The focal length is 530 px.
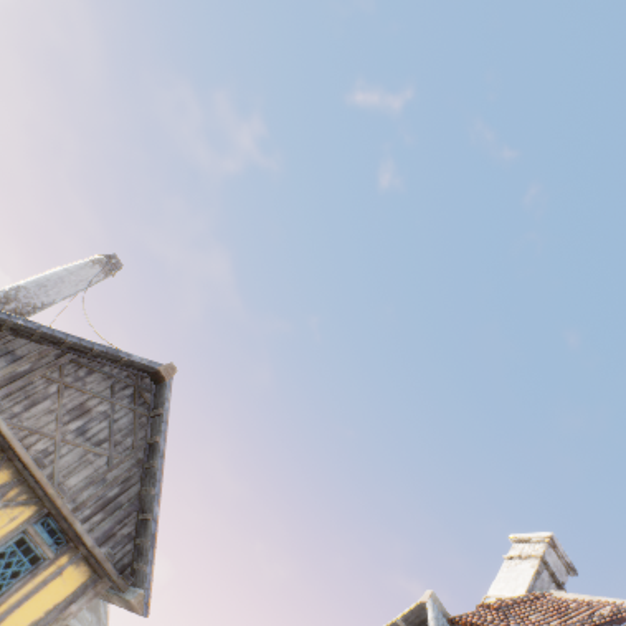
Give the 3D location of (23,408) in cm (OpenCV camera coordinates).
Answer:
(-521, 184, 1009)

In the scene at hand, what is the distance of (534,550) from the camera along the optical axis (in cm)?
1416

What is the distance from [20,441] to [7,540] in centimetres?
171

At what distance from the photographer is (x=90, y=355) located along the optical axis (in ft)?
35.8

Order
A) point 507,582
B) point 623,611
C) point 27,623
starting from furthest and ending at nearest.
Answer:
point 507,582 > point 623,611 > point 27,623

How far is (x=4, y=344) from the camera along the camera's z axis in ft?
33.5

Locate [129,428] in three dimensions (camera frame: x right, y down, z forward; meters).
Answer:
(-3.68, 2.45, 11.05)

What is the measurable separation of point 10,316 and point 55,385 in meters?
1.55

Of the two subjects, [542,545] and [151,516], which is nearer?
[151,516]

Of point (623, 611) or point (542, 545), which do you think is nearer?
point (623, 611)

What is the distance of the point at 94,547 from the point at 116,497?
3.08 ft

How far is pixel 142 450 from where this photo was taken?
1108cm

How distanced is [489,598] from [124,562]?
31.3 feet

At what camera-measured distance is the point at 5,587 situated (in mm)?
9339

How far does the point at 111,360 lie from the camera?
11.1m

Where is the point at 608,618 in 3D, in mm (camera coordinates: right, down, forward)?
(6013, 6240, 9800)

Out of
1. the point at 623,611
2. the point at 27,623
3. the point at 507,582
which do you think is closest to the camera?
the point at 27,623

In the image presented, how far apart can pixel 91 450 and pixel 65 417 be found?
31.5 inches

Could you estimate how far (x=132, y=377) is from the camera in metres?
11.4

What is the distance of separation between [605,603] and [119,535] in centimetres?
1081

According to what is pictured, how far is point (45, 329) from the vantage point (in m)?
10.1

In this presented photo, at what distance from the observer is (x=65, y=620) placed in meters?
9.69

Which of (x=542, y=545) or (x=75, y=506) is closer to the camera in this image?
(x=75, y=506)
